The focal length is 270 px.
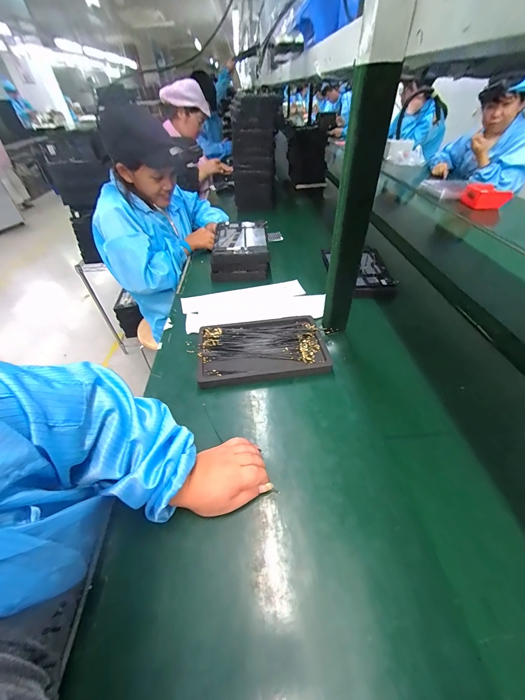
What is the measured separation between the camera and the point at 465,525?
1.121ft

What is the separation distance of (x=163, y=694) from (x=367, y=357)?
1.660 feet

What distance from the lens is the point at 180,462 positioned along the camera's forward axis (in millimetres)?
314

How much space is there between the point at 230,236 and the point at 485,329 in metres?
0.686

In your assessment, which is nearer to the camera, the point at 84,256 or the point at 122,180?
the point at 122,180

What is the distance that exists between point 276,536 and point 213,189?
1656mm

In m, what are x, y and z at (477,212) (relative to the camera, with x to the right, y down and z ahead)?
(0.912, -0.582, 1.153)

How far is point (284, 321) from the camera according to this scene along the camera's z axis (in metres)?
0.605

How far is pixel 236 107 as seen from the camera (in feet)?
3.159

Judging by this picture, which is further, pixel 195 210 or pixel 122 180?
pixel 195 210

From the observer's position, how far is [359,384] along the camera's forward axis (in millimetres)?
492

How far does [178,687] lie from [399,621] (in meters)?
0.216

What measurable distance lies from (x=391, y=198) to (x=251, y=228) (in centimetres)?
183.8

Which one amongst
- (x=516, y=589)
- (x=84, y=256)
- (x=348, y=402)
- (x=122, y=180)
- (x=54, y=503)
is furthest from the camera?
(x=84, y=256)

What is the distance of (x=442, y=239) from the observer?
62.55 inches

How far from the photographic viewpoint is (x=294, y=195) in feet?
4.714

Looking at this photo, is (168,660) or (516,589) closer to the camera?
(168,660)

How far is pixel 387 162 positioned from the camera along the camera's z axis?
5.949ft

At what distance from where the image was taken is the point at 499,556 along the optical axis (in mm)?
319

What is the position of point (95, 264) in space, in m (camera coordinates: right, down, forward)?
(-0.814, -0.417, 1.329)

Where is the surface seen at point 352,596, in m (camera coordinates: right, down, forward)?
(0.095, 0.259, 0.285)

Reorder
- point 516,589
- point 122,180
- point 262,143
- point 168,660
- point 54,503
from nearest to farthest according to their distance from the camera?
point 54,503
point 168,660
point 516,589
point 122,180
point 262,143

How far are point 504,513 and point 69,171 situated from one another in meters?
1.525
